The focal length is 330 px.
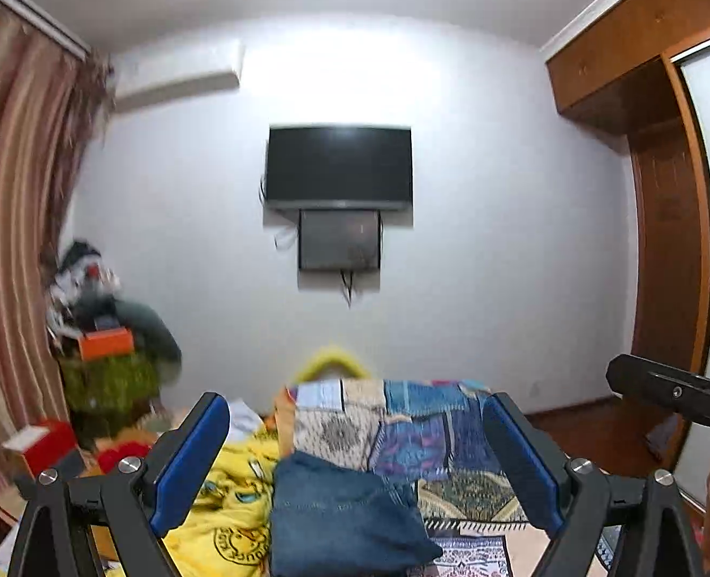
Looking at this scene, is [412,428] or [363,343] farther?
[363,343]

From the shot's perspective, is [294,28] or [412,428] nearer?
[412,428]

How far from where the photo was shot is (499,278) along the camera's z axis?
5.606ft

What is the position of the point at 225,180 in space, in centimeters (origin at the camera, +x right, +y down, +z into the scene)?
(-67.6, -57.3, 157.7)

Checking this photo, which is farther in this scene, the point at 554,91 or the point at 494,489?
the point at 554,91

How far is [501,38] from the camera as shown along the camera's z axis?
1.616m

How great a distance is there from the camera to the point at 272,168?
153.2 cm

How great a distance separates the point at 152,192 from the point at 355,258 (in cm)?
120.4

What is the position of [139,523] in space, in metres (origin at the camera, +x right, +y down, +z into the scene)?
(-0.047, 0.050, 0.046)

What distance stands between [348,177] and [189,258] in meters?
0.919

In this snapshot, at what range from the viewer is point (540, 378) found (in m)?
1.787

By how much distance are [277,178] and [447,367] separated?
1.332 metres

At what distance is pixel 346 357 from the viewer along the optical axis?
65.90 inches

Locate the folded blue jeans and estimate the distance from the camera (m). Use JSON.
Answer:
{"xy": [344, 523], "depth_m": 0.405}

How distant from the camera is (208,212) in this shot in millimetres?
1579

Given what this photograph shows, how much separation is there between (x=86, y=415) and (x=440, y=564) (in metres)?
1.709

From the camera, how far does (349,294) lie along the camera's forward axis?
1661mm

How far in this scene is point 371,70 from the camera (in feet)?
5.206

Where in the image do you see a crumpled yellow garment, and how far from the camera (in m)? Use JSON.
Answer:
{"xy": [231, 512], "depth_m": 0.453}

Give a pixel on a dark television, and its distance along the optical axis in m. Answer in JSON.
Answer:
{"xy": [338, 167], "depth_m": 1.553}
